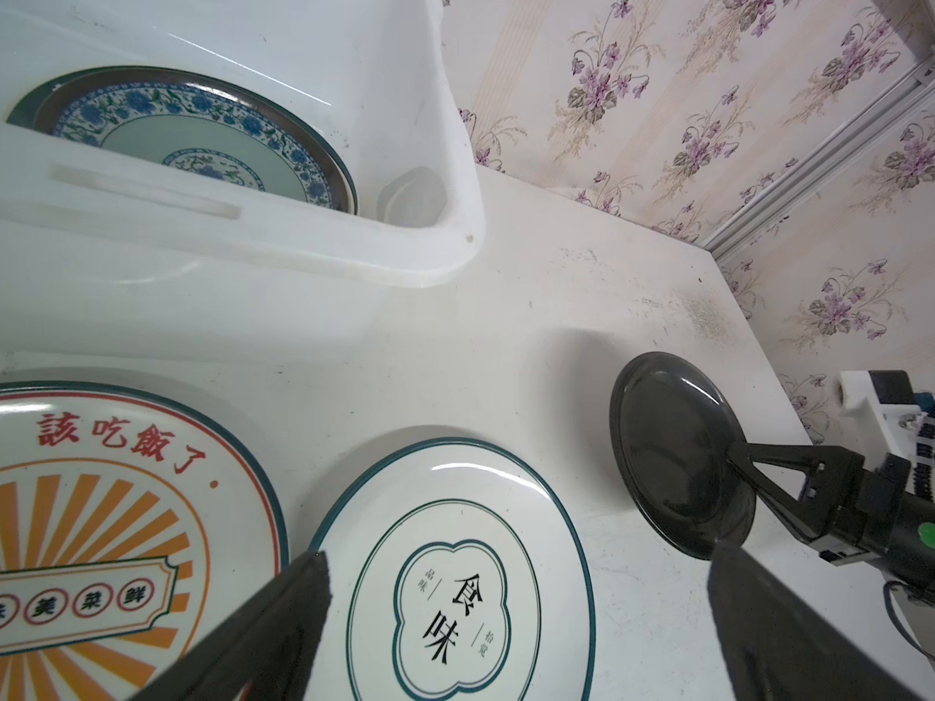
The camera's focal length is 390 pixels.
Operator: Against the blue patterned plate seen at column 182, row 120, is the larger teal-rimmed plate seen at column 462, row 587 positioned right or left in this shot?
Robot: right
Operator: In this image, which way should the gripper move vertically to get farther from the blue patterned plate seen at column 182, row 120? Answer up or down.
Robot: down
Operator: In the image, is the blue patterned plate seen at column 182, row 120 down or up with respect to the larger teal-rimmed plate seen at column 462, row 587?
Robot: up
